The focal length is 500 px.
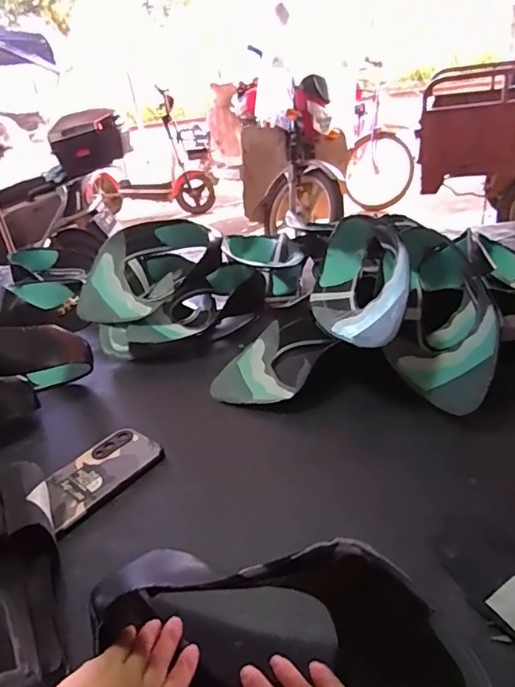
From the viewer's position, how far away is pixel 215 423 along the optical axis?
62.5 centimetres

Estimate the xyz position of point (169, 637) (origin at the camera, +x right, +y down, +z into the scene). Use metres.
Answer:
(-0.066, 0.223, 0.381)

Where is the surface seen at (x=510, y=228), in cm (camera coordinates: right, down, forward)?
(54.1, -24.6, 107.4)

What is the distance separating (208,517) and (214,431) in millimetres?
133

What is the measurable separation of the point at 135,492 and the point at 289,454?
0.169 meters

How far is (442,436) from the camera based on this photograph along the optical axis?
1.834 feet

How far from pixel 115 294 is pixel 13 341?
0.654 ft

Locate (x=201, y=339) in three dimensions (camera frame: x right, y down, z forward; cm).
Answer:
(-8.9, -0.6, 79.7)

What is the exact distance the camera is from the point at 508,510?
0.457 meters

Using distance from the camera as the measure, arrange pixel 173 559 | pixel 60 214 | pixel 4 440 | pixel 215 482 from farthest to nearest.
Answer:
pixel 60 214 → pixel 4 440 → pixel 215 482 → pixel 173 559

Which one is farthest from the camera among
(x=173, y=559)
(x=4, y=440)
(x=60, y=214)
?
(x=60, y=214)

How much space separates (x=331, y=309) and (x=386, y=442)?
0.223 m

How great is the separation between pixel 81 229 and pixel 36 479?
249.0cm

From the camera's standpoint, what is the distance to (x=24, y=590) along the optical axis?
0.432m

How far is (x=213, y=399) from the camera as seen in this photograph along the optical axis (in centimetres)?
66.3

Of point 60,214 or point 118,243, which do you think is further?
point 60,214

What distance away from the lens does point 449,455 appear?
529 millimetres

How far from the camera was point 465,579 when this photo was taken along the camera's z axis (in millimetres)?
404

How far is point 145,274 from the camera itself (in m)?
0.861

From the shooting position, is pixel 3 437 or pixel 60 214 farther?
pixel 60 214

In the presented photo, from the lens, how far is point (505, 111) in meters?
2.482

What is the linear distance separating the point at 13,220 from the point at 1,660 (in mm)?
2592

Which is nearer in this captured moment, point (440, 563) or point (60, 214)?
point (440, 563)
